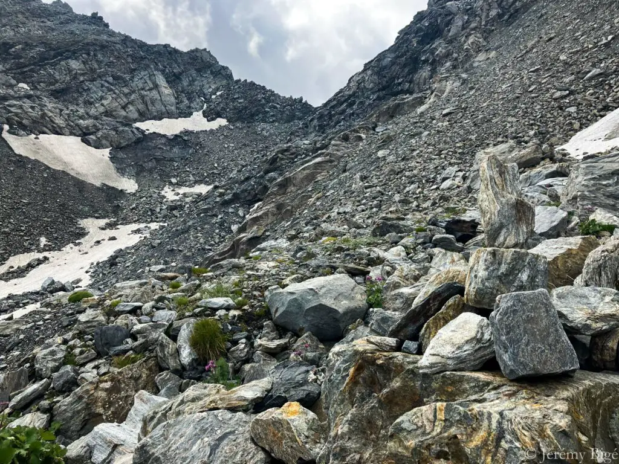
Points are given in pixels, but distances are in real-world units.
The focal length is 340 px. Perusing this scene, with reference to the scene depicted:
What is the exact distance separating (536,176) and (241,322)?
49.0ft

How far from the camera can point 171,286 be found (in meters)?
12.9

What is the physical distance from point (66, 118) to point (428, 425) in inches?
3552

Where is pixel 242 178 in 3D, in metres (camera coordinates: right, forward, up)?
(-9.89, 50.38, 7.92)

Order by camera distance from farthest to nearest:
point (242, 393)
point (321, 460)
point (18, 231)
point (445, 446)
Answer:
point (18, 231)
point (242, 393)
point (321, 460)
point (445, 446)

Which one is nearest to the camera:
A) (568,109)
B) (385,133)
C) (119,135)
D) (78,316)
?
(78,316)

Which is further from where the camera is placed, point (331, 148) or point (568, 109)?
point (331, 148)

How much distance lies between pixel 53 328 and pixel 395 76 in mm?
66694

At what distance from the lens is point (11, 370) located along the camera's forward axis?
9172 millimetres

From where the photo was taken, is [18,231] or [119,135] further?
[119,135]

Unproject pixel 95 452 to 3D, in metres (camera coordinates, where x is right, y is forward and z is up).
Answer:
(-3.26, 5.17, -3.36)

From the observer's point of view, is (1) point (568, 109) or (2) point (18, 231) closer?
(1) point (568, 109)

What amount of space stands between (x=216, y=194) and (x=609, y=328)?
4815 cm

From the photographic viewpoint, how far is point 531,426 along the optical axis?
2.52 meters

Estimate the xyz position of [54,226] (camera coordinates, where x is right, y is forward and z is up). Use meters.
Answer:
(-38.10, 50.75, 0.86)

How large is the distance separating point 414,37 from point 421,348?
248 ft

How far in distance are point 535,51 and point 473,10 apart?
30.5 metres

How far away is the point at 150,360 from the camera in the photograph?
786 centimetres

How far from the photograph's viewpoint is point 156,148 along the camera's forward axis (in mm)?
77062

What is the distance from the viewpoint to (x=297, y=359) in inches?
252

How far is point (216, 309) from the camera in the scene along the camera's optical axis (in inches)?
365

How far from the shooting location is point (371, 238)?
14.4 m

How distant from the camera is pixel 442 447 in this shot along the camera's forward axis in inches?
111
